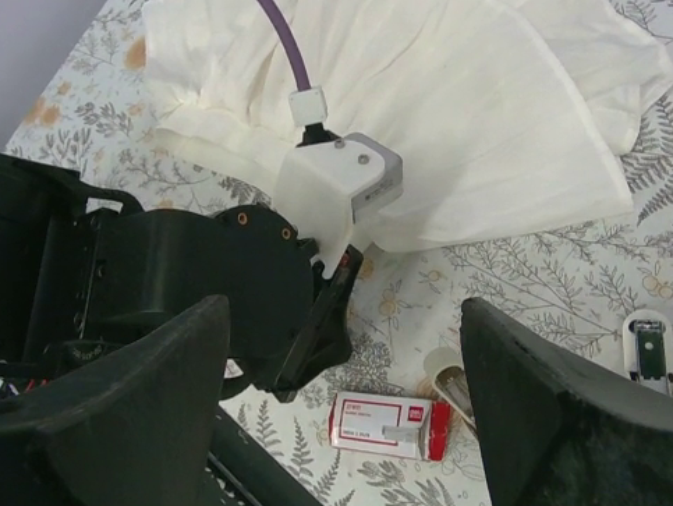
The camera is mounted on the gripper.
Estimate how far from the lens the spot at (590, 85) is.
[1] 14.5 in [2] 7.3 in
[1]
Which one is more in the foreground, the spot at (82, 499) or the spot at (70, 325)?
[1] the spot at (82, 499) [2] the spot at (70, 325)
[1]
I'd like the distance from the camera to the spot at (238, 140).
[1] 18.7 in [2] 26.4 in [3] 13.2 in [4] 37.5 in
[1]
What's the distance between the spot at (243, 20) and the spot at (82, 499)?
[1] 33.2 in [2] 19.7 in
[2]
I'm trying to tell which is farther from the camera, the spot at (113, 170) or the spot at (411, 57).
[1] the spot at (113, 170) [2] the spot at (411, 57)
[1]
Give me the depth of the spot at (243, 20).
[1] 13.3 in [2] 6.0 in [3] 19.7 in [4] 8.9 in
[3]
Measure the straight-line distance from the spot at (238, 140) to the spot at (590, 85).
[1] 11.0 in [2] 44.4 in [3] 22.1 in
[1]
How long would a straight line from the spot at (411, 57) to the spot at (113, 170) be?
[1] 13.3 in [2] 8.3 in
[1]
